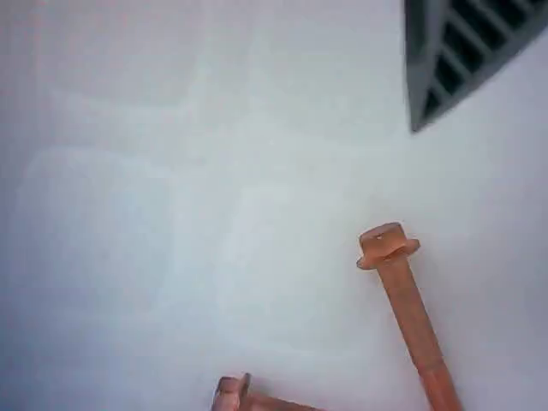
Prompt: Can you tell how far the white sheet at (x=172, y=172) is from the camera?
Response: Looks like 26.3 centimeters.

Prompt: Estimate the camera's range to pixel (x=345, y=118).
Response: I'd estimate 26.7 centimeters.

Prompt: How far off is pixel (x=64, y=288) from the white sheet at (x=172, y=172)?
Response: Around 10.5 centimeters.

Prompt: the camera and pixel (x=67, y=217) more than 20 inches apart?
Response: No.

